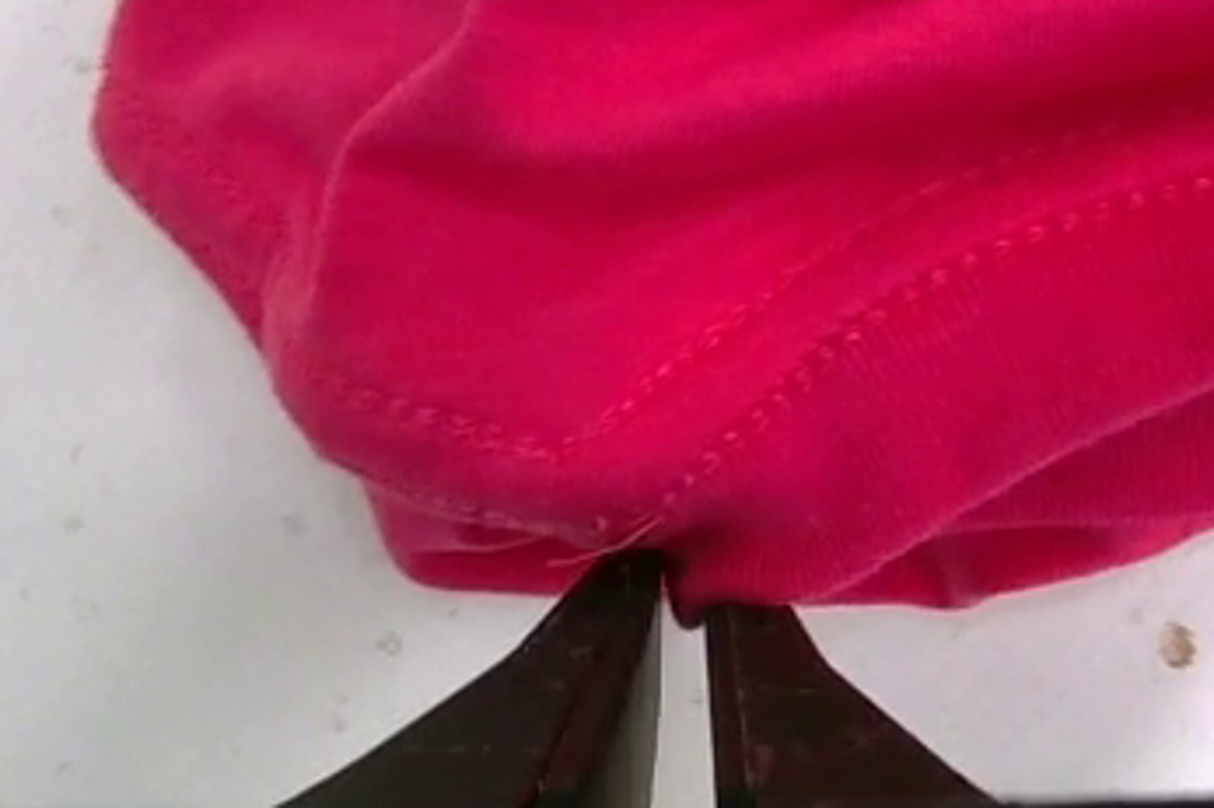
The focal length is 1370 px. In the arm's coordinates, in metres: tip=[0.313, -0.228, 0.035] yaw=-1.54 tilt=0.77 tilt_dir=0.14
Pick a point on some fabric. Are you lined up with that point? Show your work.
Fabric: pixel (844, 85)
Going straight down, the gripper lands at: (673, 577)
Error right in the picture ≈ 0.019 m
Error up in the picture ≈ 0.048 m
Picture right, in the arm's axes = (cos(yaw), sin(yaw)) = (cos(-1.54), sin(-1.54)) = (0.031, -1.000)
Picture up, in the arm's axes = (-sin(yaw), cos(yaw)) = (1.000, 0.031)
Move = error right · picture right + error up · picture up = 0.019 · (0.031, -1.000) + 0.048 · (1.000, 0.031) = (0.049, -0.018) m
New position = tip + move = (0.313, -0.228) + (0.049, -0.018) = (0.362, -0.246) m
Length of the move = √(0.049² + (-0.018)²) = 0.052 m
Lined up (within 0.02 m)? 0.052 ≥ 0.02, so no
